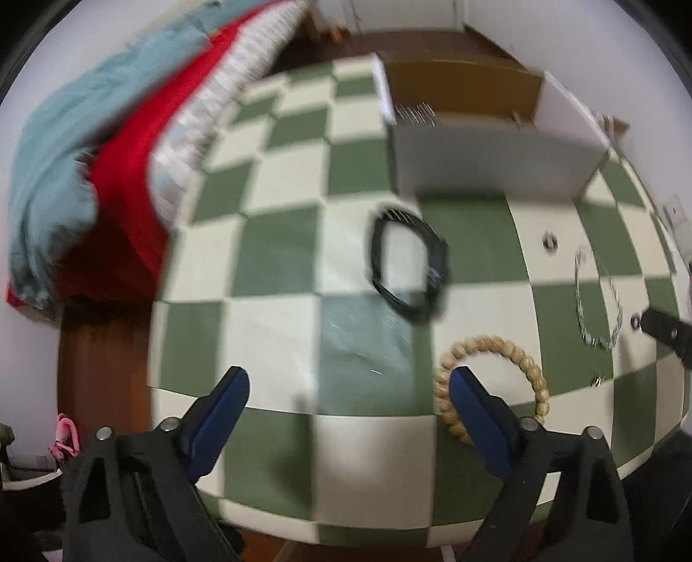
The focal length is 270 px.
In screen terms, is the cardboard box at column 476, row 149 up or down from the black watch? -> Up.
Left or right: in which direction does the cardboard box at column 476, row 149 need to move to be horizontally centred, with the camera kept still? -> Left.
